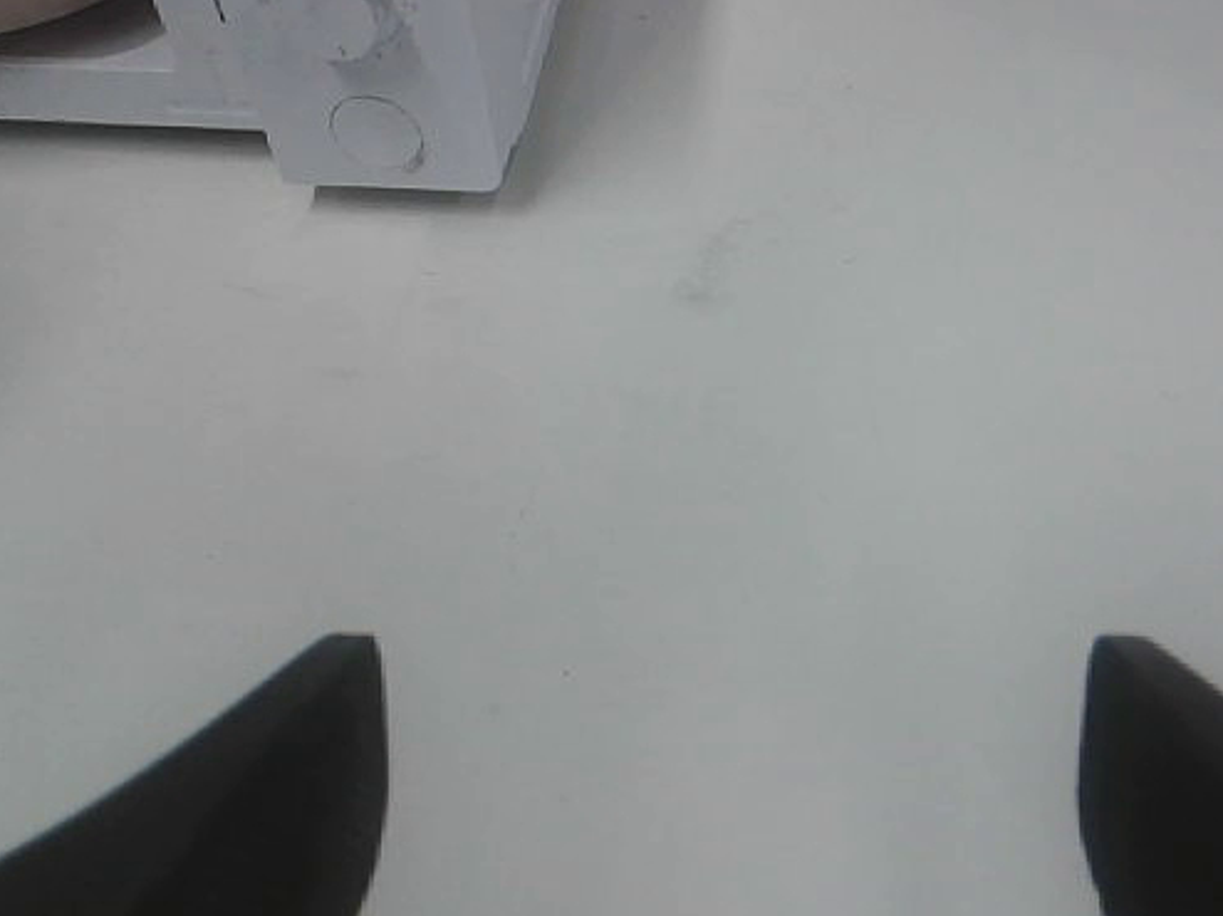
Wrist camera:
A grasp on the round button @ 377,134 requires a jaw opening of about 3.7 centimetres.
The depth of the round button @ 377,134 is 50.1 centimetres.
